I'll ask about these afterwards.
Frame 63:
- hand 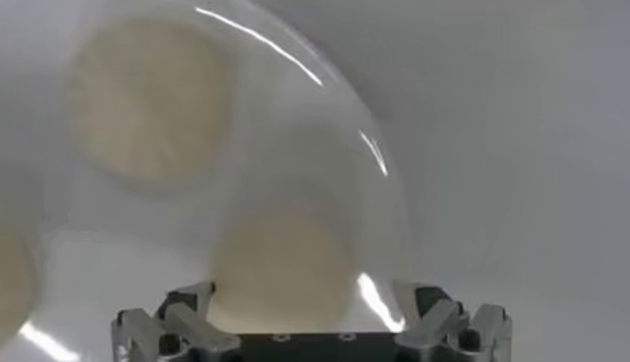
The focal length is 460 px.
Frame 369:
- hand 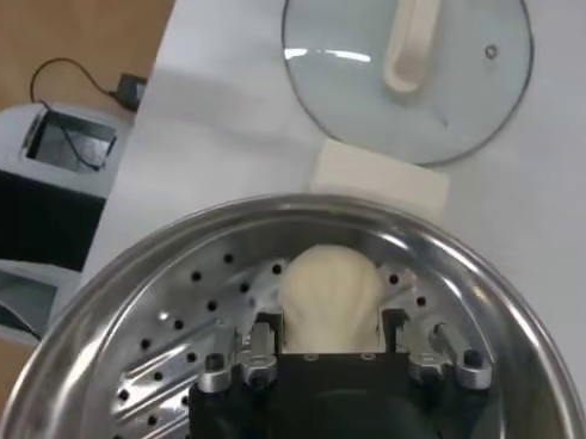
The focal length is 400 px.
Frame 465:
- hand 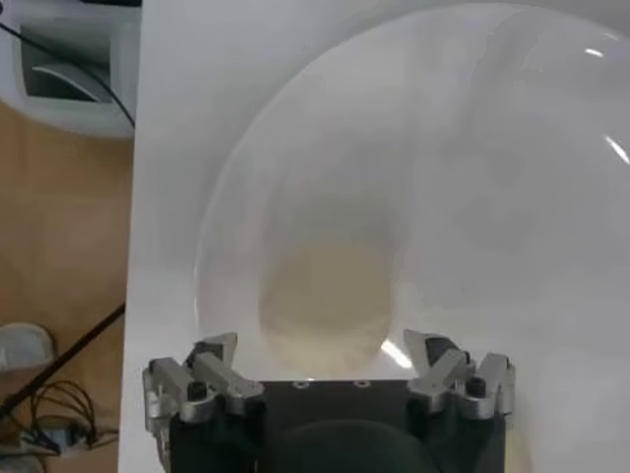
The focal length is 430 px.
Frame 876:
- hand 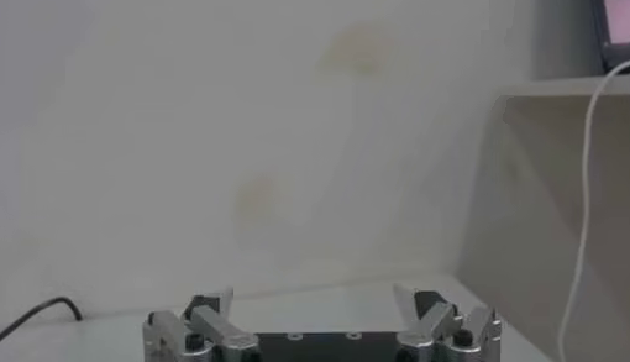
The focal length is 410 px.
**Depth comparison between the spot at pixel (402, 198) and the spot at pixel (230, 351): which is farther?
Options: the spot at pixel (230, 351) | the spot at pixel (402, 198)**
the spot at pixel (402, 198)

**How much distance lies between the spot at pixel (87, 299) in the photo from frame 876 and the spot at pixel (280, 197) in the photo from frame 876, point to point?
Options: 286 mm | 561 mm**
286 mm

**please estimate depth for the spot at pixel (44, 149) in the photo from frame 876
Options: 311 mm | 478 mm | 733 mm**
478 mm

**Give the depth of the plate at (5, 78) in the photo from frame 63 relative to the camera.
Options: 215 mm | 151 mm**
215 mm

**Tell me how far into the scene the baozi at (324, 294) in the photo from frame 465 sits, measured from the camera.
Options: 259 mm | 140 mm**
259 mm

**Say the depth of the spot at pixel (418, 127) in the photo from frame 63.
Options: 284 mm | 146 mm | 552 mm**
284 mm

